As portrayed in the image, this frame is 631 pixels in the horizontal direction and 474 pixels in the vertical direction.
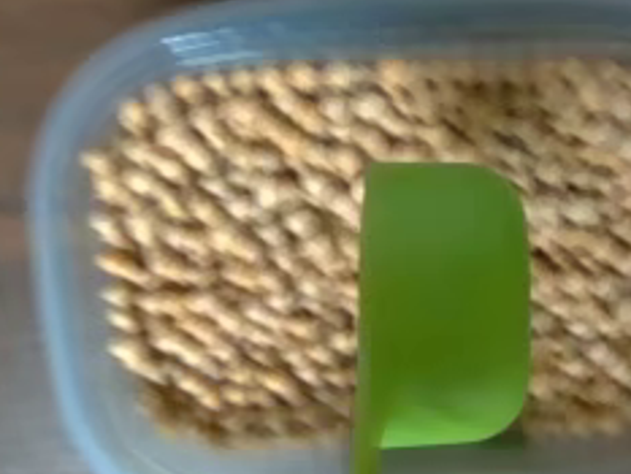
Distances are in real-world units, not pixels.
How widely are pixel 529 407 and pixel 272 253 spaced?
0.075 metres

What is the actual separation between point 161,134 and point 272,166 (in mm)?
26

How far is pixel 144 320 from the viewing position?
0.205 m

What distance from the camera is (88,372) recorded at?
0.195 m

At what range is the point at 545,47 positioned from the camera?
0.638 ft

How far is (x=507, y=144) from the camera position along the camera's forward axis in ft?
0.685

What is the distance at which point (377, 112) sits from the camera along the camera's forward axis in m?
0.204

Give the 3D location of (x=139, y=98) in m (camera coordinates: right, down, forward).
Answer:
(-0.037, -0.029, 0.192)

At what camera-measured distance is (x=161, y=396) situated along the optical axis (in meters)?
0.209

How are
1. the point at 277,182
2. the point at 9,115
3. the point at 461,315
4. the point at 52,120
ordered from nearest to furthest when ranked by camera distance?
the point at 461,315
the point at 52,120
the point at 277,182
the point at 9,115

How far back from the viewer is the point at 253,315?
0.212 m

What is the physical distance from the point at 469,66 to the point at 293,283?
0.065 m

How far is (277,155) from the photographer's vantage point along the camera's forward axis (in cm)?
20.3

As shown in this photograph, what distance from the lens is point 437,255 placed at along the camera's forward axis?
0.388ft

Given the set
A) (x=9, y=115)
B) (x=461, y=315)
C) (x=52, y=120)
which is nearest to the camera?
(x=461, y=315)

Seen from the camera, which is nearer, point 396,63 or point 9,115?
point 396,63

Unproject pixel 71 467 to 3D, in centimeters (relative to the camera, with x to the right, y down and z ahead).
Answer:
(-7.6, 7.2, 27.1)

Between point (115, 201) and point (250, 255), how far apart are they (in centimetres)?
3.3

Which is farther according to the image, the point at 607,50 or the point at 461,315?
the point at 607,50

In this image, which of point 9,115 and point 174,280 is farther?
point 9,115

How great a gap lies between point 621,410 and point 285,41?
4.68 inches

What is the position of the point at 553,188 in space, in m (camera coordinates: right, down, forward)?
(0.057, -0.011, 0.210)

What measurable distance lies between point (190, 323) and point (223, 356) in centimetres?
1.2
